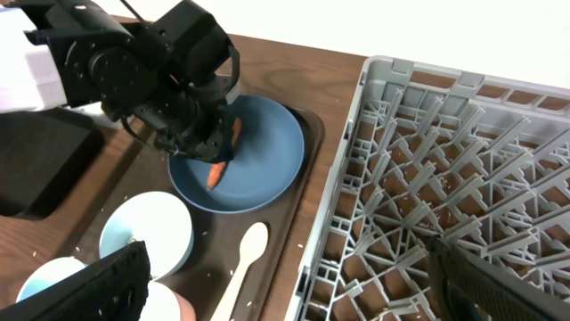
How far past the fingertips, in the pointing direction, is the dark-blue plate at (262, 169)?
Answer: Approximately 33.6 centimetres
How far past the fingertips, in the pointing direction, is the carrot at (212, 184)?
Answer: Approximately 31.4 centimetres
Check: the dark-blue plate at (262, 169) lies to the left of the end effector? Yes or no?
Answer: Yes
